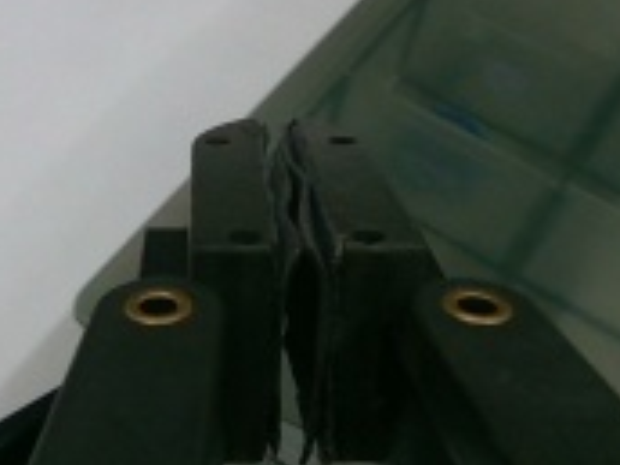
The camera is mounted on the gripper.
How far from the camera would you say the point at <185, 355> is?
It's roughly 7.0 centimetres from the lens.
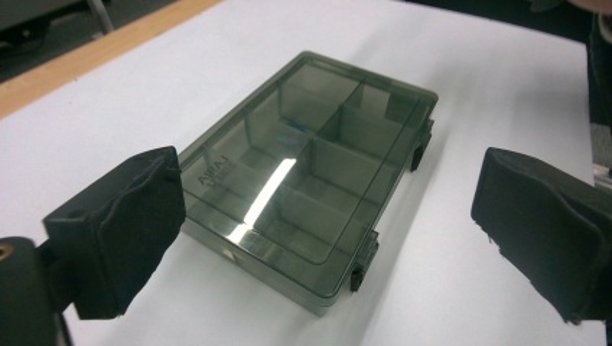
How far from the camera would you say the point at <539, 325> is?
It's roughly 18.8 centimetres from the lens.
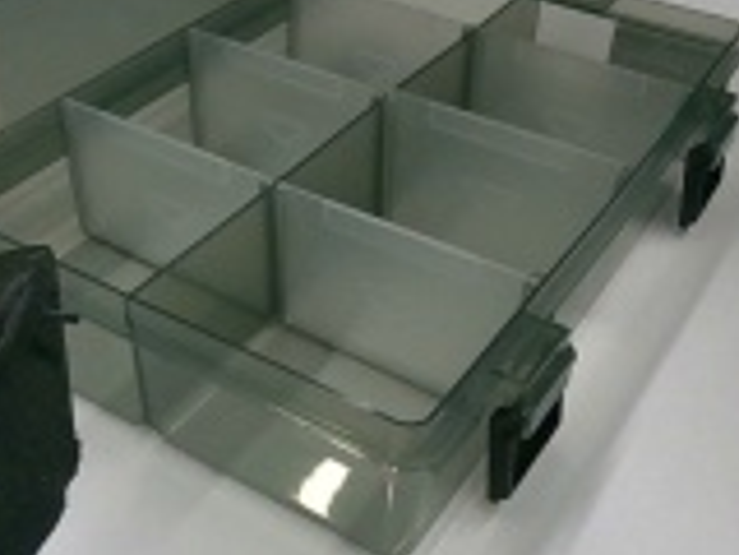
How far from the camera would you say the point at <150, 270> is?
It's roughly 26.3 centimetres from the lens.
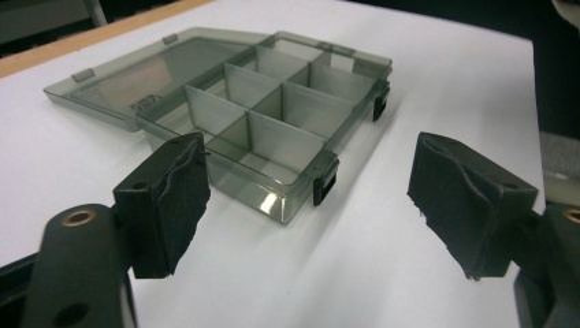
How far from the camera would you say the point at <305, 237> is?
It's roughly 19.1 centimetres from the lens.
